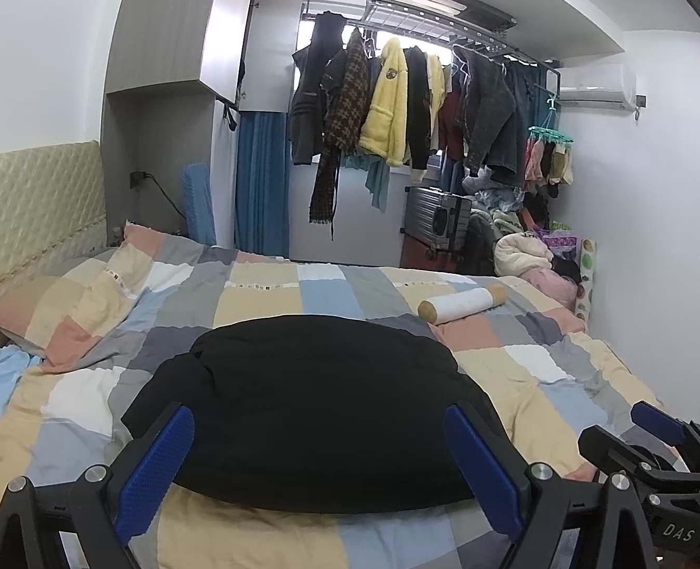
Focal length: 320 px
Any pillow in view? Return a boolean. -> true
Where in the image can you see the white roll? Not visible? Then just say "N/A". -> 459,303
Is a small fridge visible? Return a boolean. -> false
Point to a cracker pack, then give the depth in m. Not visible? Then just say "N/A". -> N/A
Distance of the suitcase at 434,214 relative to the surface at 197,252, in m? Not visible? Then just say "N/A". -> about 1.62 metres
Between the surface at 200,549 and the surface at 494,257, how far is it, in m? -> about 2.23 metres
